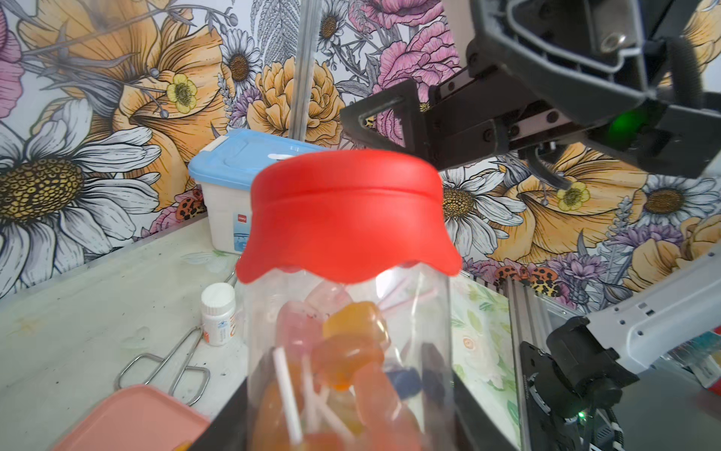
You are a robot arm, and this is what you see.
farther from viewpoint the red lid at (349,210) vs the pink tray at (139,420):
the pink tray
